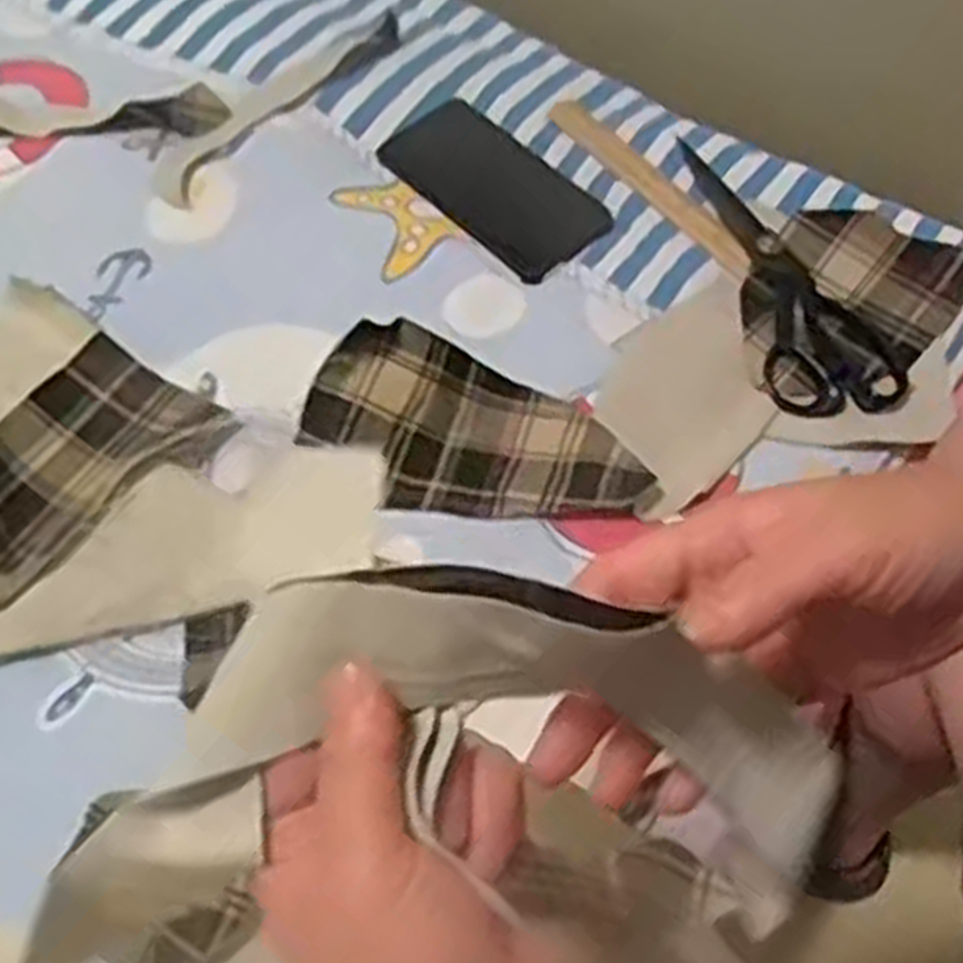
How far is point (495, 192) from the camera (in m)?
0.85
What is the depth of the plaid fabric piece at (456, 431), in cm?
70.4
